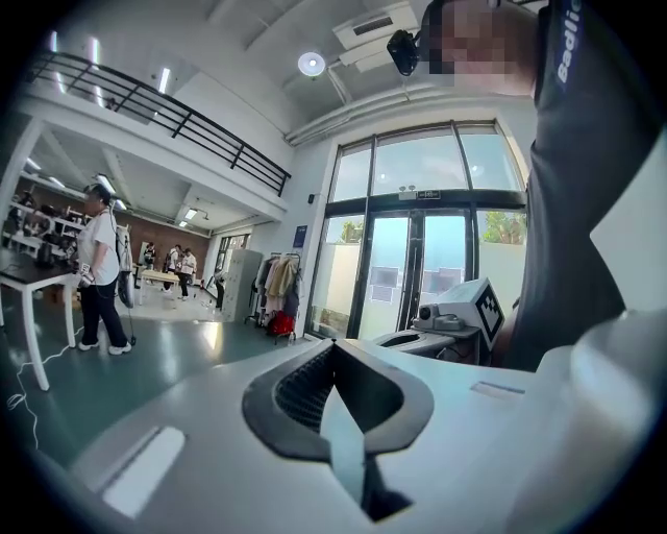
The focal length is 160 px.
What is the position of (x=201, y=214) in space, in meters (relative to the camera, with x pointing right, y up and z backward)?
(-3.525, 1.317, -3.384)

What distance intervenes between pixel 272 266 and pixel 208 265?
546.7 centimetres

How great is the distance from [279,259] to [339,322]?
152.0cm

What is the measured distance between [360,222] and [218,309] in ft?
14.062

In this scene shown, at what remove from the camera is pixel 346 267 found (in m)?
2.765

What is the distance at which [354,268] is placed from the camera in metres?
2.665

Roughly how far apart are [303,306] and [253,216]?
314.1cm

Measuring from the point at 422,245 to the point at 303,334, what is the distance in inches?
103.24

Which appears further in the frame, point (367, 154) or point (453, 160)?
point (367, 154)

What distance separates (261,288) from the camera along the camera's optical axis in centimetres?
276.5

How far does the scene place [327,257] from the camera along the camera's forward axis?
9.932 ft

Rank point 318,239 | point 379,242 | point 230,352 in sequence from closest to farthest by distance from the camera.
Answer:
point 230,352 → point 379,242 → point 318,239

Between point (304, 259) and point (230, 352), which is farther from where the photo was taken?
point (304, 259)

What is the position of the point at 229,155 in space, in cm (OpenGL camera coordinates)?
(-205.3, 213.0, -241.9)

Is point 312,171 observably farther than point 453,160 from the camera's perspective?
Yes

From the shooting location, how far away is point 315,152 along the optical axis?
3380 mm

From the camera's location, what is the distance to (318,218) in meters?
3.038

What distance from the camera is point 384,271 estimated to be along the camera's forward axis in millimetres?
2366

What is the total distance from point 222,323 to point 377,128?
16.503 feet

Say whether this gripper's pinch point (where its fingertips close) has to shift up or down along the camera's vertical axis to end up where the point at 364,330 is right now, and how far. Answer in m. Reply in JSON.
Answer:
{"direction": "down", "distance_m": 0.999}

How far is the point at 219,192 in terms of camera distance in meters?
2.294

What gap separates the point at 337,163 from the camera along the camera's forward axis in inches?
129.27

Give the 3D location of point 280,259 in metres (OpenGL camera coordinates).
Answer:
(-0.928, 0.078, -2.683)

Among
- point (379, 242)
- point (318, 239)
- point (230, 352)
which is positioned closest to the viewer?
point (230, 352)

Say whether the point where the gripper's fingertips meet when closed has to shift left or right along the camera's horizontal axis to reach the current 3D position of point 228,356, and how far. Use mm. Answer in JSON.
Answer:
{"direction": "left", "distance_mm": 1334}

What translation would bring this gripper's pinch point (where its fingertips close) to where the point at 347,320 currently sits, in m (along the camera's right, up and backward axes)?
(0.221, -0.904, -2.437)

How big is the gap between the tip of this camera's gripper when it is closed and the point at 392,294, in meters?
2.315
